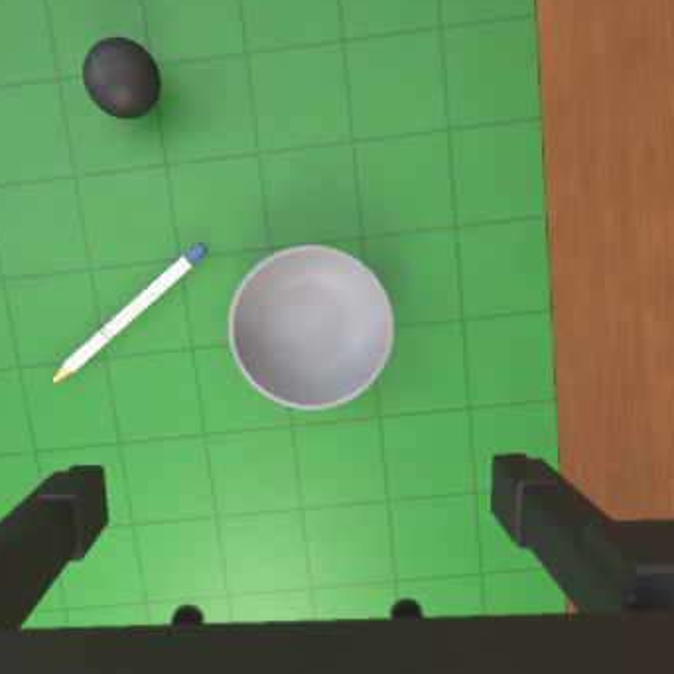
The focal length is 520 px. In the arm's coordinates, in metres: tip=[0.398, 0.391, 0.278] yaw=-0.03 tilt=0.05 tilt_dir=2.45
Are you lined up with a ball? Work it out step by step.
Ball: pixel (121, 77)
Where the gripper would land: (312, 361)
Gap right in the image ≈ -0.099 m
Gap up in the image ≈ 0.165 m
Image right, in the arm's axes = (cos(yaw), sin(yaw)) = (cos(-0.03), sin(-0.03)) = (1.000, -0.030)
Image up, in the arm's axes = (-sin(yaw), cos(yaw)) = (0.030, 1.000)
Move = gap right × image right + gap up × image up = -0.099 × (1.000, -0.030) + 0.165 × (0.030, 1.000) = (-0.094, 0.168) m
Target = tip + move = (0.398, 0.391) + (-0.094, 0.168) = (0.304, 0.559) m
Distance to move = √((-0.094)² + 0.168²) = 0.193 m
Lined up (within 0.02 m)? 0.193 ≥ 0.02, so no
